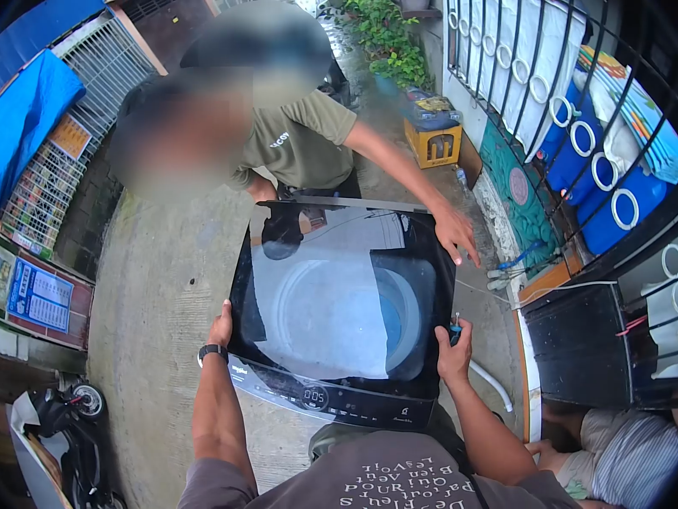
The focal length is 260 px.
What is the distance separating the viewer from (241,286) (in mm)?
621

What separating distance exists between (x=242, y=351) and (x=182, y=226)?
192.6cm

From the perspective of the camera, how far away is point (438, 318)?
1.649 feet

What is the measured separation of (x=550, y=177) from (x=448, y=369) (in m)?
0.667

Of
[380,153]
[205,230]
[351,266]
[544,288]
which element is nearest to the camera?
[380,153]

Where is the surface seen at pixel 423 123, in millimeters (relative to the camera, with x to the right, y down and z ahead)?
(493, -755, 1323)

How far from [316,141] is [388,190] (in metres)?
1.148

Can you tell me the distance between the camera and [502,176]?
4.176ft

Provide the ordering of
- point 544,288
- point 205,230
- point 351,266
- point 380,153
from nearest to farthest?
1. point 380,153
2. point 351,266
3. point 544,288
4. point 205,230

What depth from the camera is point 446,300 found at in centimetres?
51.4

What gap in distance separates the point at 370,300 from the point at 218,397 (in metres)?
0.362

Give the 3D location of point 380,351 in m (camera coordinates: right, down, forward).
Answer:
(0.087, 0.199, 0.513)

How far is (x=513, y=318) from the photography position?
1151 millimetres

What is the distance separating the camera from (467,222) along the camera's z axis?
1.699 ft

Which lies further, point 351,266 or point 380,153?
point 351,266

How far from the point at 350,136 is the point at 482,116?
1.312 meters

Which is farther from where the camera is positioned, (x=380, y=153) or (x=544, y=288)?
(x=544, y=288)

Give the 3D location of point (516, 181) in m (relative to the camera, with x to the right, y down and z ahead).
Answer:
(0.951, -0.391, 1.129)

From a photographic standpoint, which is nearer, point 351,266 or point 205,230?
point 351,266

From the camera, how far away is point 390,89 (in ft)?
5.898

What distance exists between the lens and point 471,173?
57.57 inches

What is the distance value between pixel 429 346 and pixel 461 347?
6.7cm

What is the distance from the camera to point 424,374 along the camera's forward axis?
474mm
